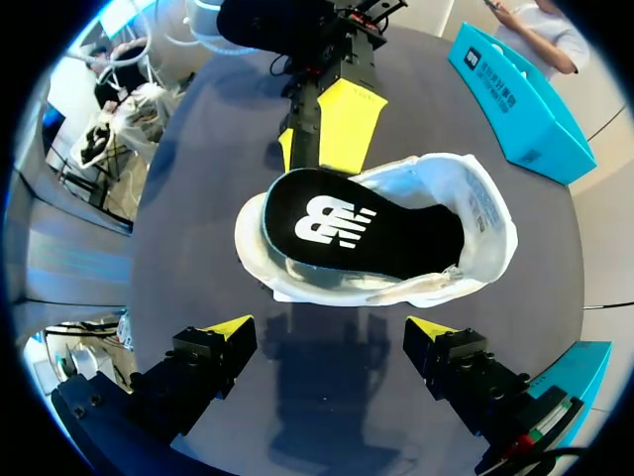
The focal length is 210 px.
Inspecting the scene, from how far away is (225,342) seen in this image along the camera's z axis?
0.069m

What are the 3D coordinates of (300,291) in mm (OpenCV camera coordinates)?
(-19, 29, 125)

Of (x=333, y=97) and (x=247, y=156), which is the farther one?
(x=247, y=156)

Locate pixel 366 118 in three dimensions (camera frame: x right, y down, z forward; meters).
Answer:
(0.017, -0.061, 0.087)

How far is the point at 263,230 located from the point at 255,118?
24.8 cm

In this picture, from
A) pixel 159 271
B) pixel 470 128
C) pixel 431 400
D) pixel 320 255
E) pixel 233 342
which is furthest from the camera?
pixel 470 128

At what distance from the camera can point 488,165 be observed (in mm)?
249

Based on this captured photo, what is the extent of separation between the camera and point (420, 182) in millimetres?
128

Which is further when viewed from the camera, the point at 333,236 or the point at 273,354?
the point at 273,354

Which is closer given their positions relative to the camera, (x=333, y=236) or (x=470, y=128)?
(x=333, y=236)

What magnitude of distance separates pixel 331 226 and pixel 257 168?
0.559ft

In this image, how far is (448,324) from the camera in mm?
204

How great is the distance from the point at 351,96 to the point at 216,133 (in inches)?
10.99

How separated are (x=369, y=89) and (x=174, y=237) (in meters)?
0.277

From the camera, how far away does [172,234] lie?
0.223 metres

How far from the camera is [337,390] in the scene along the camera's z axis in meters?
0.190

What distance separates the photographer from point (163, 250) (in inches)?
8.60

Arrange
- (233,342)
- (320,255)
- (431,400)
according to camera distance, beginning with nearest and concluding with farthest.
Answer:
1. (233,342)
2. (320,255)
3. (431,400)

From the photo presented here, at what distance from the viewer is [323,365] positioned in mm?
196

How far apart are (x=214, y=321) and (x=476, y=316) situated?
32.0 cm

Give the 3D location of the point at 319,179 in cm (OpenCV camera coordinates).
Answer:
(-0.7, -3.7, 11.7)

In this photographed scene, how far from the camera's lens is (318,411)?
0.183 meters
